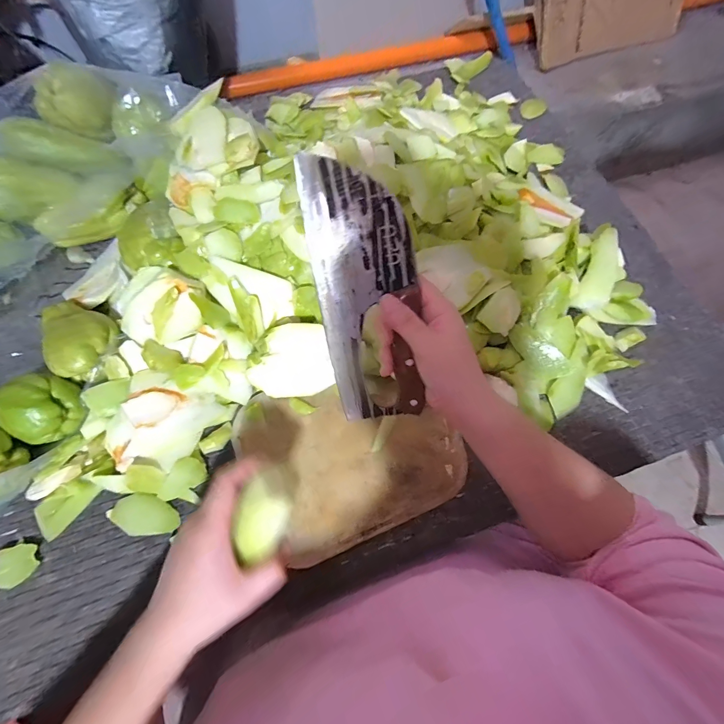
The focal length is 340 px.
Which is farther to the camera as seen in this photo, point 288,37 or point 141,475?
point 288,37

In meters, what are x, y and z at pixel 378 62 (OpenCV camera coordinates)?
(0.058, -1.072, 1.214)

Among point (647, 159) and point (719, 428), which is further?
point (647, 159)

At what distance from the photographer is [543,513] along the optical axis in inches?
12.05

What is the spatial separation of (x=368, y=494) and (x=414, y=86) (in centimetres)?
67.2

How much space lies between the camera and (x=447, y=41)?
1162mm

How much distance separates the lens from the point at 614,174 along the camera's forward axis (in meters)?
1.264

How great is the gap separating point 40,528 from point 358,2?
1.532m

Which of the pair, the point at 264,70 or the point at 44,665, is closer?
the point at 44,665

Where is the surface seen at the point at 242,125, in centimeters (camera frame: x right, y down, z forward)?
(-14.1, -27.7, 39.8)

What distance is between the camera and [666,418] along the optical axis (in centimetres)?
39.3

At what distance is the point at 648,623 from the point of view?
8.77 inches

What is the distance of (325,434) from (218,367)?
145 millimetres

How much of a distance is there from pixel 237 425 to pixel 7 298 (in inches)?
14.46

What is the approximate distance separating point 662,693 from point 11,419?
55.3cm

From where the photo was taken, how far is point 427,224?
1.308ft

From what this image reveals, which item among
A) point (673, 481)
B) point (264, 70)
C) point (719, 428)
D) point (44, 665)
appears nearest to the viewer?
point (44, 665)

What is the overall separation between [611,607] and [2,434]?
1.832 feet

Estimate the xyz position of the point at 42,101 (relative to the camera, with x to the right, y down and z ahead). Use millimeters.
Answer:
(-439, -357, 465)

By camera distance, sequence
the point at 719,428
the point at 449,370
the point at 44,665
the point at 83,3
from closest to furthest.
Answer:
the point at 449,370 < the point at 44,665 < the point at 719,428 < the point at 83,3

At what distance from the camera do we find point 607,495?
307 millimetres

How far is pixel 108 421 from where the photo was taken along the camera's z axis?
1.228ft

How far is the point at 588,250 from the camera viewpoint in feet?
1.405
